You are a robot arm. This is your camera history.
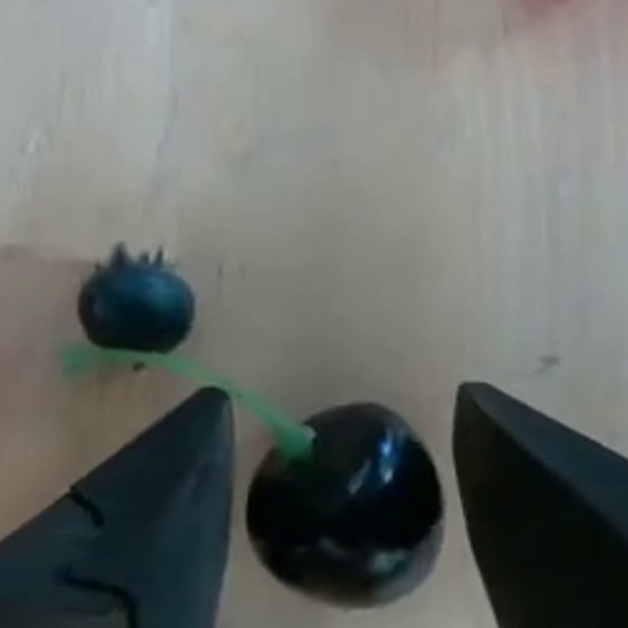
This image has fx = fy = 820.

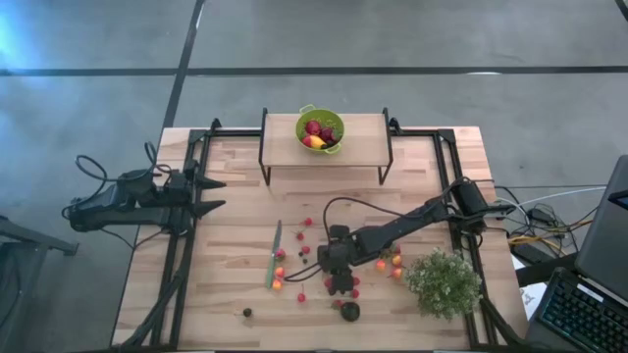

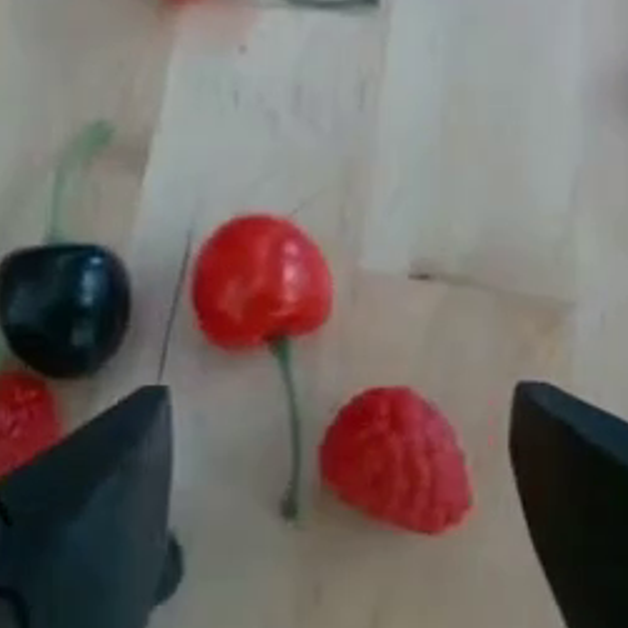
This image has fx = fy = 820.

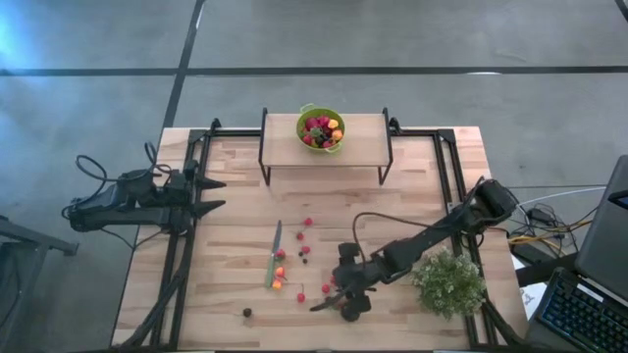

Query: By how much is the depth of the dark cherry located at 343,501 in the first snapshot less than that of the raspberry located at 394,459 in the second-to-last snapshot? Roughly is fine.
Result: 4 centimetres
